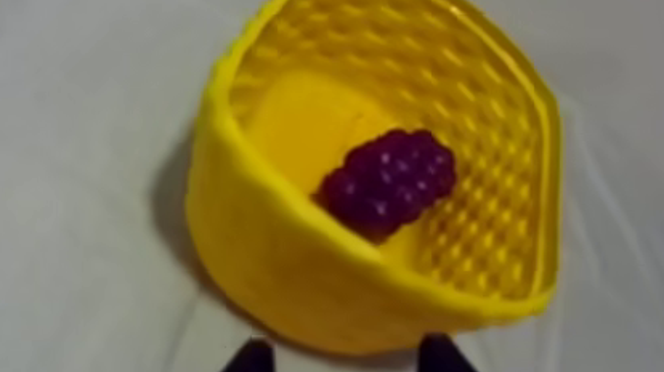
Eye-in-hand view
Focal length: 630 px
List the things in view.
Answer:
yellow basket, purple grapes, pale surface, dark gripper tips
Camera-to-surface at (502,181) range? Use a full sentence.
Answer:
The camera's distance to the surface at (502,181) comes out to 36.6 cm.
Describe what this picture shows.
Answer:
A bunch of purple toy grapes sits inside a yellow basket on a pale surface, with two dark gripper tips at the bottom edge.
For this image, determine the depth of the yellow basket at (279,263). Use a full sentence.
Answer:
The yellow basket at (279,263) lies at roughly 25.1 cm from the camera.
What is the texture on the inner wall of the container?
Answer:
It has a bumpy, woven-looking pattern.
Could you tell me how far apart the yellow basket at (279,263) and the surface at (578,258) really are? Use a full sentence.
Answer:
The Euclidean distance from the yellow basket at (279,263) to the surface at (578,258) measures 30.8 cm.
